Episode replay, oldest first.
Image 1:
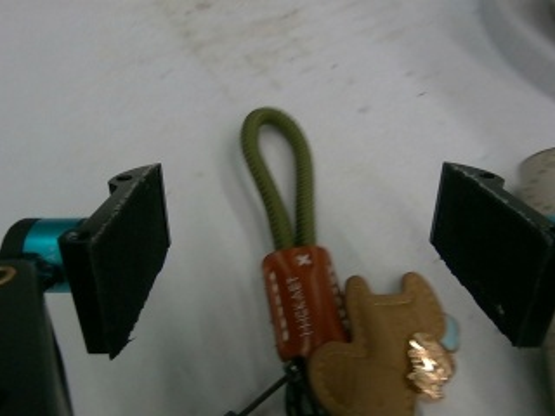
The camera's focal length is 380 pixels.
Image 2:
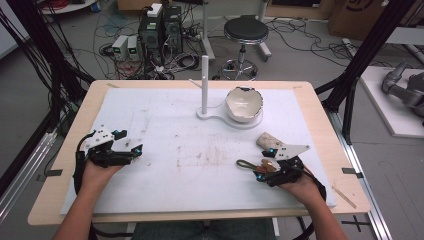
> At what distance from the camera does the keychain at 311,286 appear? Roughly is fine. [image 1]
11 cm.
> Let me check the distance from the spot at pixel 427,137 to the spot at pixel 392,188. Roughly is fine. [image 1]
Roughly 3 cm.
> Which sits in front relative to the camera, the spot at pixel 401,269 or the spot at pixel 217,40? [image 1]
The spot at pixel 401,269, by the look of it.
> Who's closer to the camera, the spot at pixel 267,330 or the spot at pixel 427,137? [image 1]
The spot at pixel 267,330, it seems.
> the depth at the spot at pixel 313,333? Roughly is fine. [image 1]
Close to 11 cm.
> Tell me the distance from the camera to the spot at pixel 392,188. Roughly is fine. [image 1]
That's 15 cm.
